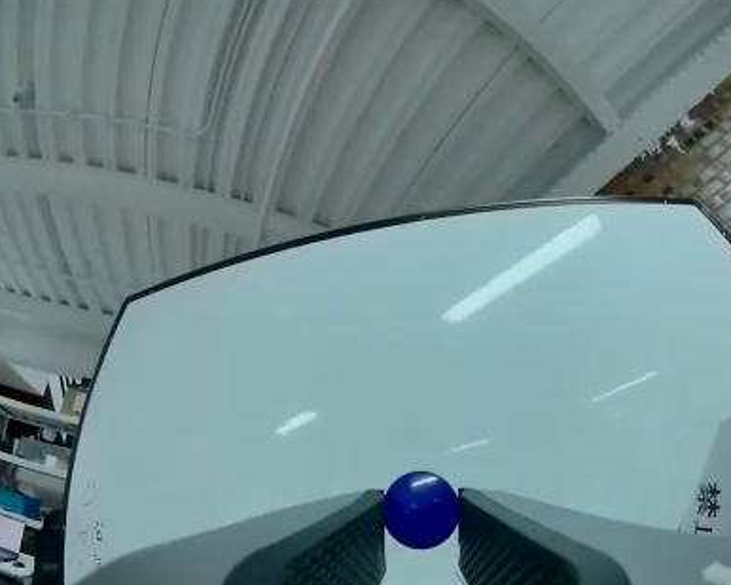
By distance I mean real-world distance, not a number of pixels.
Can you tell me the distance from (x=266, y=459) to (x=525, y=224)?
426 mm

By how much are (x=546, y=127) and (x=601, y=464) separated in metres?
1.683

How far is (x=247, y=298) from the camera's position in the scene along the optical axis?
1.357ft

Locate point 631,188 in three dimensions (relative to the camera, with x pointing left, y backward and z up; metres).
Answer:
(-1.210, -1.001, 0.565)

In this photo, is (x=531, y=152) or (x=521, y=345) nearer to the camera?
(x=521, y=345)

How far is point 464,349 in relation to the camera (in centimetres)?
27.0

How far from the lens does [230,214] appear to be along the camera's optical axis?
5.424ft

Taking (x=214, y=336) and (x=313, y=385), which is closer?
(x=313, y=385)

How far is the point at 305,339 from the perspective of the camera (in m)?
0.335

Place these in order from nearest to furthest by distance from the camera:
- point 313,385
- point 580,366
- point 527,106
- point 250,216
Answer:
point 580,366 < point 313,385 < point 527,106 < point 250,216

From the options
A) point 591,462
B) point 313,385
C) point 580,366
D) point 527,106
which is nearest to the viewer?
point 591,462

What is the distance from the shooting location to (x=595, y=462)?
165 mm

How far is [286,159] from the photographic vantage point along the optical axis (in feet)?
4.892

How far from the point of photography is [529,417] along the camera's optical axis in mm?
209

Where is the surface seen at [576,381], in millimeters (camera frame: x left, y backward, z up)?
(-198, -214, -78)

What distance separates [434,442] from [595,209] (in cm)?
40.2

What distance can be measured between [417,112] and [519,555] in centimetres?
160.3

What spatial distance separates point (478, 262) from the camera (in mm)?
335

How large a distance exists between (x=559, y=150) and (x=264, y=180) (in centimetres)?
163.3

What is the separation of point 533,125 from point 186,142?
1.758 metres

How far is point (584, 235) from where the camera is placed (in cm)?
31.8

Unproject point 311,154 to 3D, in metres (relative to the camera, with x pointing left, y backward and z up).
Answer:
(0.292, -1.493, 0.727)

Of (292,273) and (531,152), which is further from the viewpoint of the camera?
(531,152)
